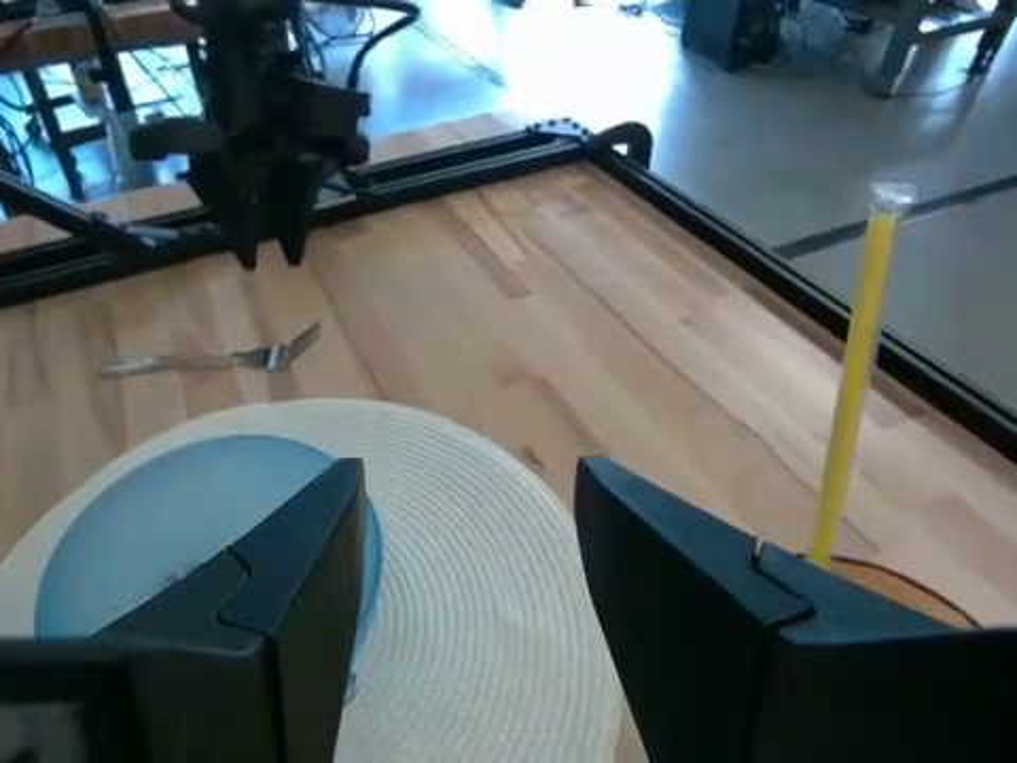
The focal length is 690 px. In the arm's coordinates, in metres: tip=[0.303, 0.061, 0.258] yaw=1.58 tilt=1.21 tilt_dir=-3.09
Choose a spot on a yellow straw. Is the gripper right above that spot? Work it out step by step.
Yellow straw: pixel (863, 327)
Where the gripper would land: below the picture
Error right in the picture ≈ 0.111 m
Error up in the picture ≈ 0.086 m
Picture right, in the arm's axes = (cos(yaw), sin(yaw)) = (cos(1.58), sin(1.58)) = (-0.009, 1.000)
Picture up, in the arm's axes = (-sin(yaw), cos(yaw)) = (-1.000, -0.009)
Move = error right * picture right + error up * picture up = 0.111 * (-0.009, 1.000) + 0.086 * (-1.000, -0.009) = (-0.087, 0.110) m
Target = tip + move = (0.303, 0.061) + (-0.087, 0.110) = (0.216, 0.171) m
Distance to move = sqrt((-0.087)^2 + 0.110^2) = 0.140 m
Lined up (within 0.02 m)? 0.140 >= 0.02, so no
